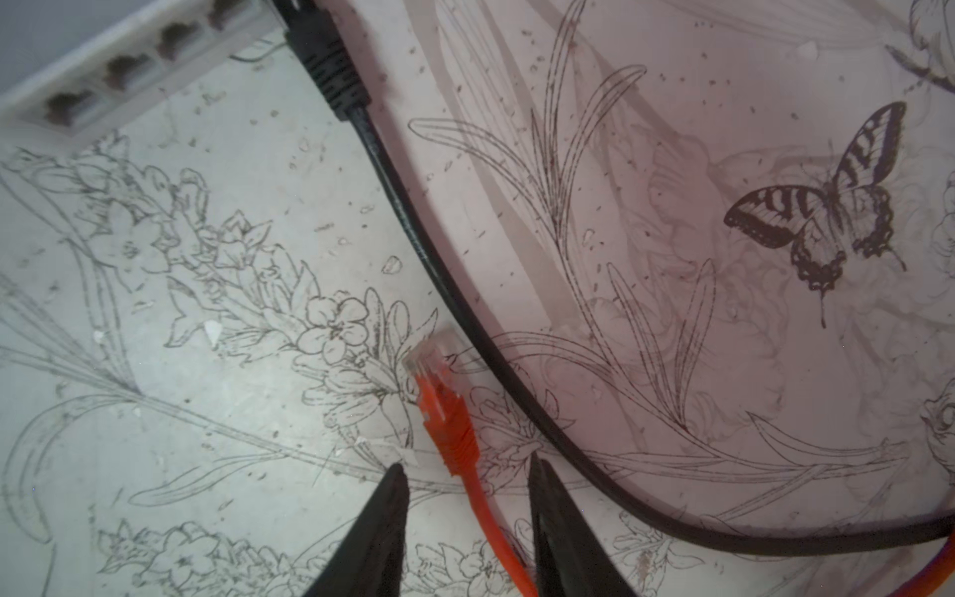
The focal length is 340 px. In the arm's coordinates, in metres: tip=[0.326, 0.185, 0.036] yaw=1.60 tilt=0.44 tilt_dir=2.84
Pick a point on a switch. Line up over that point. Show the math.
Switch: at (118, 67)
Going straight down, the gripper lands at: (457, 453)
Gap right in the image ≈ -0.085 m
Gap up in the image ≈ 0.104 m
Image right, in the arm's axes = (cos(yaw), sin(yaw)) = (cos(1.60), sin(1.60)) = (-0.029, 1.000)
Image up, in the arm's axes = (-sin(yaw), cos(yaw)) = (-1.000, -0.029)
Move = gap right × image right + gap up × image up = -0.085 × (-0.029, 1.000) + 0.104 × (-1.000, -0.029) = (-0.102, -0.088) m
Target = tip + move = (0.326, 0.185) + (-0.102, -0.088) = (0.224, 0.097) m
Length of the move = √((-0.102)² + (-0.088)²) = 0.135 m
Lined up before the move (within 0.02 m)? 0.135 ≥ 0.02, so no
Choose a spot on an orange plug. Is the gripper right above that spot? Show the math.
Orange plug: at (439, 393)
Going straight down, the gripper lands at: (457, 453)
Gap right in the image ≈ -0.005 m
Gap up in the image ≈ 0.020 m
Image right, in the arm's axes = (cos(yaw), sin(yaw)) = (cos(1.60), sin(1.60)) = (-0.029, 1.000)
Image up, in the arm's axes = (-sin(yaw), cos(yaw)) = (-1.000, -0.029)
Move = gap right × image right + gap up × image up = -0.005 × (-0.029, 1.000) + 0.020 × (-1.000, -0.029) = (-0.020, -0.006) m
Target = tip + move = (0.326, 0.185) + (-0.020, -0.006) = (0.306, 0.179) m
Length of the move = √((-0.020)² + (-0.006)²) = 0.021 m
Lined up (within 0.02 m)? 0.021 ≥ 0.02, so no
